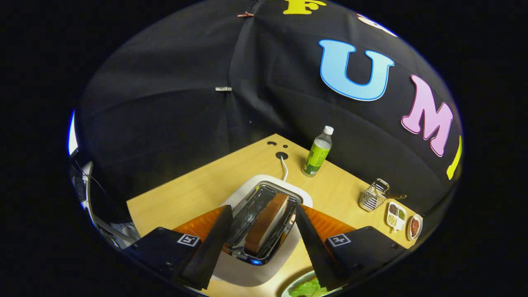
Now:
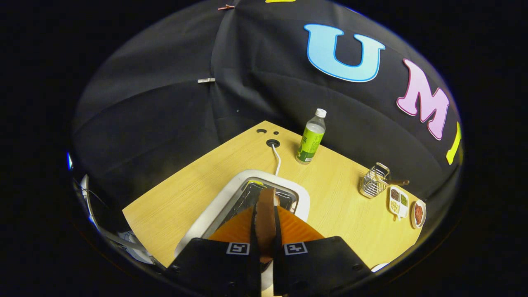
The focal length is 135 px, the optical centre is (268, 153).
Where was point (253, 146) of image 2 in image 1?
[262, 157]
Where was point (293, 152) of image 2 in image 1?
[300, 165]
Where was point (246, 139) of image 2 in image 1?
[257, 150]
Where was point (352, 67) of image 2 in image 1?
[360, 86]
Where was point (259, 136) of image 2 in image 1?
[269, 148]
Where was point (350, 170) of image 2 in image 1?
[352, 185]
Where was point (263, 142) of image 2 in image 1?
[272, 153]
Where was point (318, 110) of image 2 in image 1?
[326, 128]
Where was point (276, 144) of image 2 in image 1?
[285, 156]
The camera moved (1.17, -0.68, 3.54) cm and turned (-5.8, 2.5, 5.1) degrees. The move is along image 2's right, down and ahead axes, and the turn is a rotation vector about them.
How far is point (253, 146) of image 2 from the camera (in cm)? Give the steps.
Same point in image 1: (262, 157)
Lens distortion: small
With the camera's turn undone = (262, 157) rotated by (5.8, -2.5, -5.1) degrees = (256, 144)
Parallax in x = 256 - 253 = 3 px, too small to triangulate
Depth ≈ 53.0 cm
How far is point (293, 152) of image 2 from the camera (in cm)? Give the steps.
Same point in image 1: (300, 165)
Lens distortion: small
With the camera's turn undone = (300, 165) rotated by (5.8, -2.5, -5.1) degrees = (294, 149)
Parallax in y = 149 - 152 = -3 px, too small to triangulate
Depth ≈ 52.3 cm
